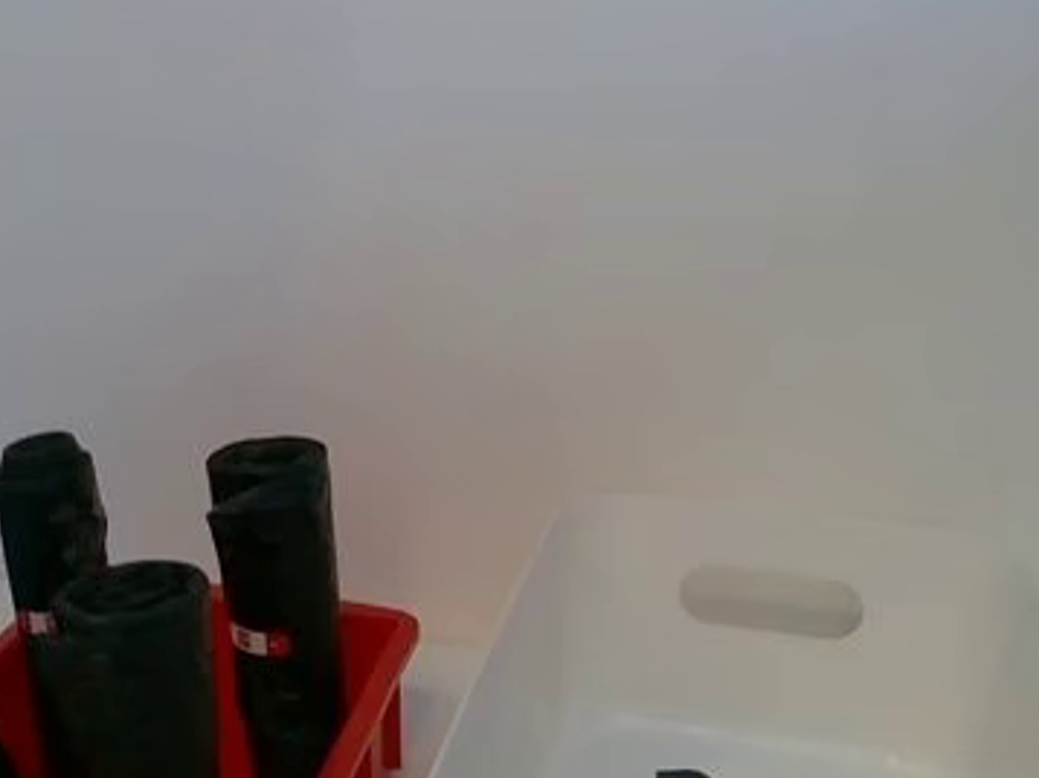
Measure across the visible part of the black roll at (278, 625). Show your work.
Actual span ≈ 4.1 cm
Endpoints: (232, 630), (337, 621)
Apparent span = √((337 - 232)² + (630 - 621)²) = 105 px
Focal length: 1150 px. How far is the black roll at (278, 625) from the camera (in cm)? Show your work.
Depth = focal length · actual span / apparent span = 1150 · 4.1 / 105 = 44.9 cm
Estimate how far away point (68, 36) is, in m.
0.556
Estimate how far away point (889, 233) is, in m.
0.482
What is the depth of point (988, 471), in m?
0.507
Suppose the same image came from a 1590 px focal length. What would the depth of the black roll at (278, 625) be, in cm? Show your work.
Depth = focal length · actual span / apparent span = 1590 · 4.1 / 105 = 62.1 cm
